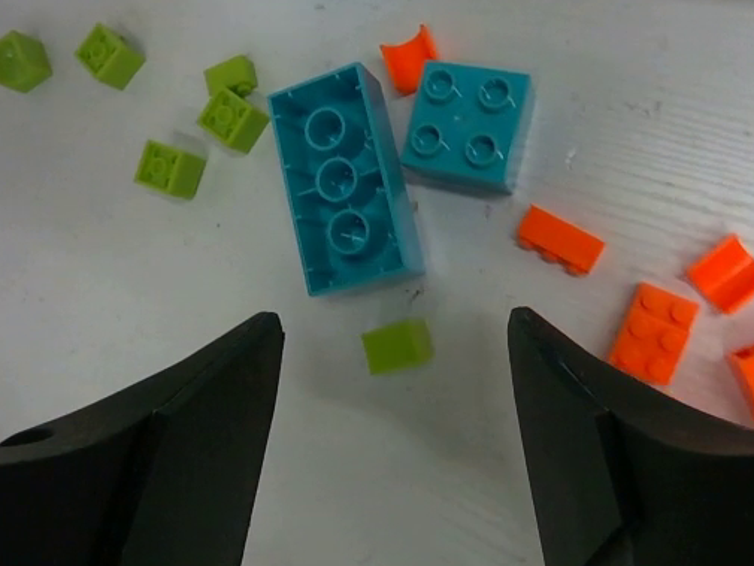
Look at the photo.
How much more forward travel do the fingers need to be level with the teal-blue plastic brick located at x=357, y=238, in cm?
~3.4 centimetres.
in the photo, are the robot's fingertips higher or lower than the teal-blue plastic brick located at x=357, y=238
Lower.
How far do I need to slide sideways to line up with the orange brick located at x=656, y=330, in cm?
Right by 6.9 centimetres.
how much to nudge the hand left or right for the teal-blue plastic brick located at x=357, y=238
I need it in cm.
Left by 1.2 centimetres.
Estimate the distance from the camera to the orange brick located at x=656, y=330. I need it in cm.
~15.6 centimetres.
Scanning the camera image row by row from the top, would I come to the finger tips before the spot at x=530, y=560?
Yes.
